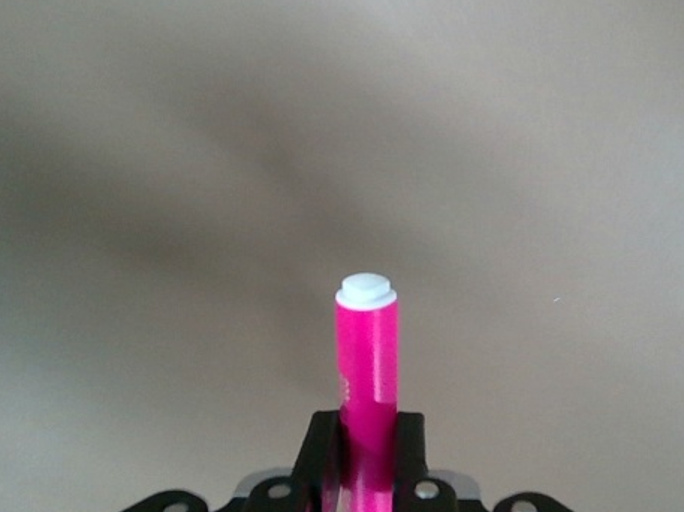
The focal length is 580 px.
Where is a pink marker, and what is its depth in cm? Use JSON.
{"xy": [365, 364], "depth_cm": 14.0}
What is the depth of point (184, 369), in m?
0.328
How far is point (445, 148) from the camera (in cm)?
29.4
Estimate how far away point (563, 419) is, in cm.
38.2
